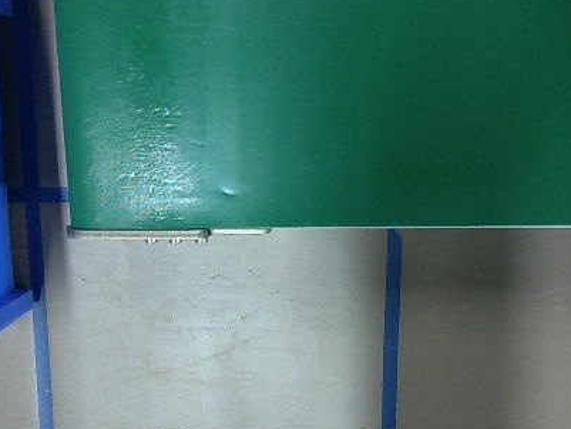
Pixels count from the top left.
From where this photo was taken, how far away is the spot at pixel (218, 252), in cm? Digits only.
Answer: 44.5
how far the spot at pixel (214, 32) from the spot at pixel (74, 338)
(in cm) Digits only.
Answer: 23.8
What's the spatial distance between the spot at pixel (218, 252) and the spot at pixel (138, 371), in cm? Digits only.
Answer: 10.2
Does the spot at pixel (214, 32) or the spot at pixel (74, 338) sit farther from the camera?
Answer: spot at pixel (74, 338)
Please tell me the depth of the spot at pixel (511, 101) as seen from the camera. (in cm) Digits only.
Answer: 34.3
